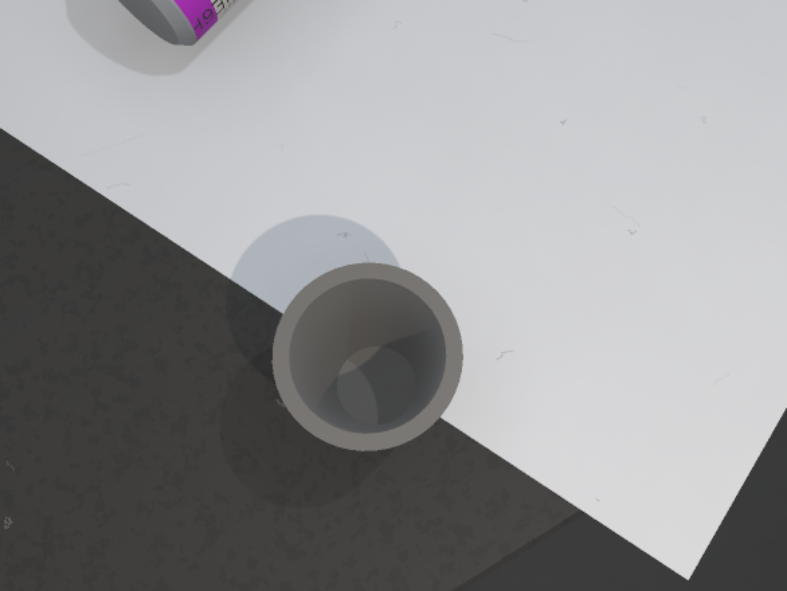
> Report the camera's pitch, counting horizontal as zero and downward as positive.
76 deg
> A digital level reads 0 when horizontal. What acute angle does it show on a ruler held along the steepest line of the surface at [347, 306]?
81 deg
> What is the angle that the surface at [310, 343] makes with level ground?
81 deg
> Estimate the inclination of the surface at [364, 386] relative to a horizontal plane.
0 deg
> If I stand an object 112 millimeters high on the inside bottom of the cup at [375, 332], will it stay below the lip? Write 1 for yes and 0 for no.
0
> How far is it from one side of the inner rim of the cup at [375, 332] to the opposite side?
46 millimeters
